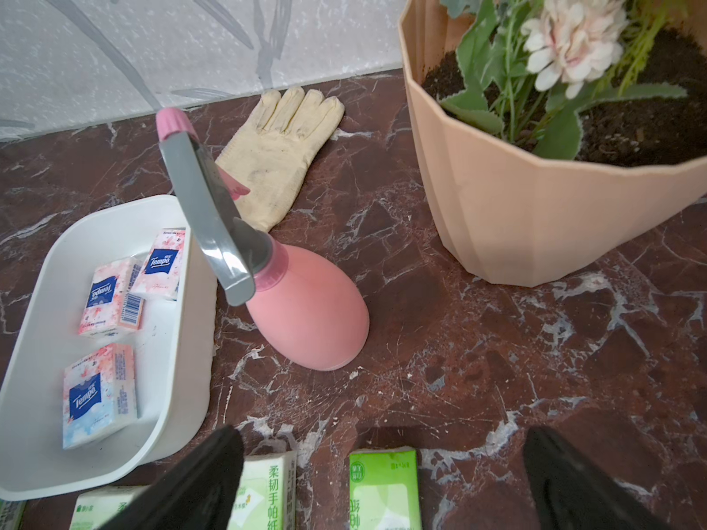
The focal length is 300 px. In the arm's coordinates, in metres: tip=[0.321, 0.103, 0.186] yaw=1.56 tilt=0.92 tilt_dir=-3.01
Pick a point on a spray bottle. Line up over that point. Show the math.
Spray bottle: pixel (307, 316)
Going straight down, the gripper lands at: (422, 425)
Gap right in the image ~ -0.067 m
Gap up in the image ~ 0.062 m
Image right, in the arm's axes = (cos(yaw), sin(yaw)) = (cos(1.56), sin(1.56)) = (0.011, 1.000)
Image up, in the arm's axes = (-sin(yaw), cos(yaw)) = (-1.000, 0.011)
Move = gap right * image right + gap up * image up = -0.067 * (0.011, 1.000) + 0.062 * (-1.000, 0.011) = (-0.063, -0.066) m
Goal = tip + move = (0.321, 0.103) + (-0.063, -0.066) = (0.258, 0.037) m
Distance to move = sqrt((-0.063)**2 + (-0.066)**2) = 0.091 m
Already lined up (within 0.02 m)? 0.091 >= 0.02, so no
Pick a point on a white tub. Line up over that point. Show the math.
White tub: pixel (188, 321)
Going straight down, the gripper lands at: (422, 425)
Gap right in the image ~ -0.205 m
Gap up in the image ~ 0.078 m
Image right, in the arm's axes = (cos(yaw), sin(yaw)) = (cos(1.56), sin(1.56)) = (0.011, 1.000)
Image up, in the arm's axes = (-sin(yaw), cos(yaw)) = (-1.000, 0.011)
Move = gap right * image right + gap up * image up = -0.205 * (0.011, 1.000) + 0.078 * (-1.000, 0.011) = (-0.080, -0.204) m
Goal = tip + move = (0.321, 0.103) + (-0.080, -0.204) = (0.241, -0.101) m
Distance to move = sqrt((-0.080)**2 + (-0.204)**2) = 0.219 m
Already lined up (within 0.02 m)? 0.219 >= 0.02, so no
